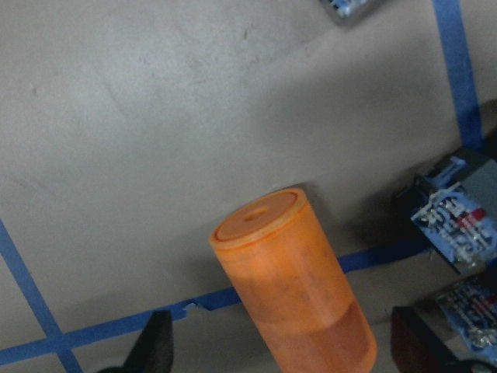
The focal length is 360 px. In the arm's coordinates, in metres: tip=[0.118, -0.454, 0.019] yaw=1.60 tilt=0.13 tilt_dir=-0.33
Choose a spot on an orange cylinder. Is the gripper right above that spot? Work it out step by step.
Orange cylinder: pixel (273, 250)
Where the gripper would land: (278, 317)
Offset right in the image ≈ -0.003 m
Offset up in the image ≈ 0.039 m
Image right, in the arm's axes = (cos(yaw), sin(yaw)) = (cos(1.60), sin(1.60)) = (-0.029, 1.000)
Image up, in the arm's axes = (-sin(yaw), cos(yaw)) = (-1.000, -0.029)
Move = offset right * image right + offset up * image up = -0.003 * (-0.029, 1.000) + 0.039 * (-1.000, -0.029) = (-0.039, -0.004) m
Goal = tip + move = (0.118, -0.454) + (-0.039, -0.004) = (0.079, -0.458) m
Length of the move = sqrt((-0.039)^2 + (-0.004)^2) = 0.039 m
Lined up (within 0.02 m)? 0.039 >= 0.02, so no
